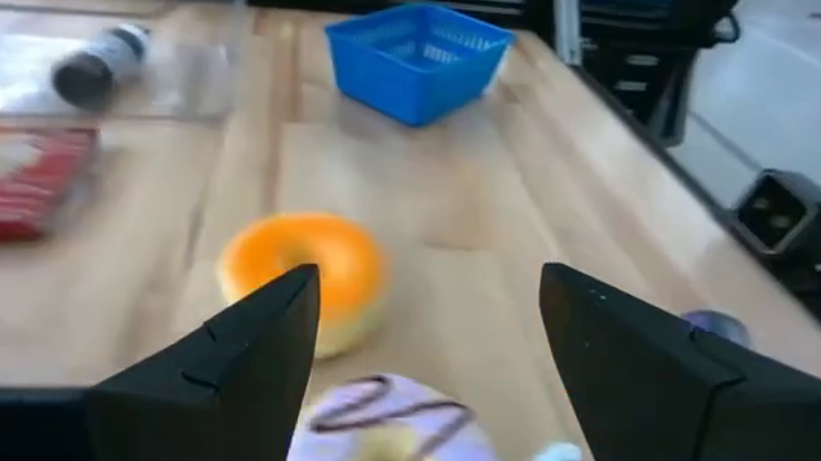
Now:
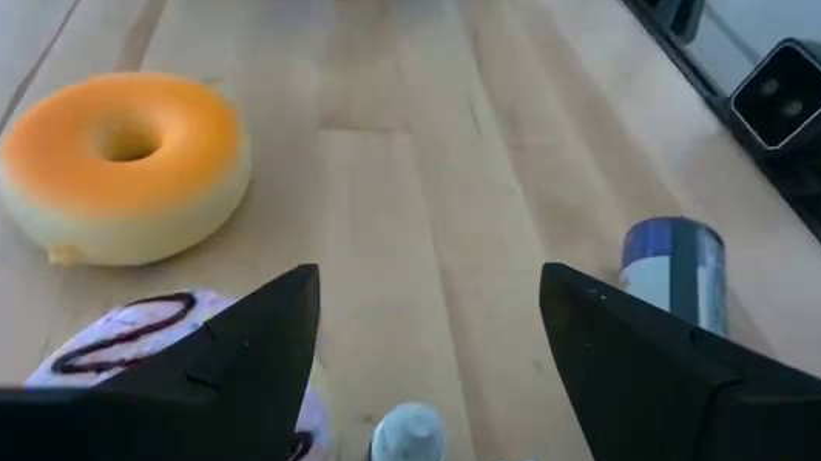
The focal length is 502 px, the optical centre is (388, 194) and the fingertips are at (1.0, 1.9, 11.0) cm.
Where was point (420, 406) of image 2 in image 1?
[571, 447]
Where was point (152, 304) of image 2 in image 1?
[358, 383]
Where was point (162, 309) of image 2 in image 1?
[368, 386]
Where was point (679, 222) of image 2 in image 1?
[710, 315]
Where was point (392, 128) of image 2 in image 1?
[474, 246]
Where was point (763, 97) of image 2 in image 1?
[757, 210]
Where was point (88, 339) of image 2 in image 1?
[327, 409]
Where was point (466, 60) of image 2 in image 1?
[518, 186]
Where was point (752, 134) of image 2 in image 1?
[754, 241]
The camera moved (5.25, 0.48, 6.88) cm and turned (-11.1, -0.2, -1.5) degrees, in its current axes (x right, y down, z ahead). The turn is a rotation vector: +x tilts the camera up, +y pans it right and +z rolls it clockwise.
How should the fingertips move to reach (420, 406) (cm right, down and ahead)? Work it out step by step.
Same point in image 1: (571, 447)
Lens distortion: small
Without the rotation = (571, 447) rotated by (11.1, 0.2, 1.5) degrees = (554, 339)
Shift in x = 554 - 420 = 134 px
Pixels from centre = 554 - 388 = 166 px
Depth = (focal length * move right - pixels from centre * move ahead) / shift = (502 * 5.25 - 166 * 6.88) / 134 = (2635.5 - 1142.08) / 134 = 1493.42 / 134 = 11.1 cm
Right of the camera = (x - centre x) * depth / focal length = (420 - 388) * 11.1 / 502 = 0.7 cm
Down from the camera = (y - centre y) * depth / focal length = (406 - 194) * 11.1 / 502 = 4.7 cm
Offset = (right, down, depth) - fingertips = (0.7, 4.7, 11.1) - (1.0, 1.9, 11.0) = (-0.3, 2.8, 0.1) cm
Between the fingers? no
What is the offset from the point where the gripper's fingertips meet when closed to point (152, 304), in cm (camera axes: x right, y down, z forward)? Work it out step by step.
Same point in image 1: (358, 383)
Lens distortion: small
Without the rotation = (358, 383) rotated by (11.1, 0.2, 1.5) degrees = (358, 278)
Shift in x = 358 - 152 = 206 px
Pixels from centre = 358 - 388 = -30 px
Depth = (focal length * move right - pixels from centre * move ahead) / shift = (502 * 5.25 - (-30) * 6.88) / 206 = (2635.5 - (-206.4)) / 206 = 2841.9 / 206 = 13.8 cm
Right of the camera = (x - centre x) * depth / focal length = (152 - 388) * 13.8 / 502 = -6.5 cm
Down from the camera = (y - centre y) * depth / focal length = (304 - 194) * 13.8 / 502 = 3.0 cm
Offset = (right, down, depth) - fingertips = (-6.5, 3.0, 13.8) - (1.0, 1.9, 11.0) = (-7.5, 1.1, 2.8) cm
Between the fingers? no
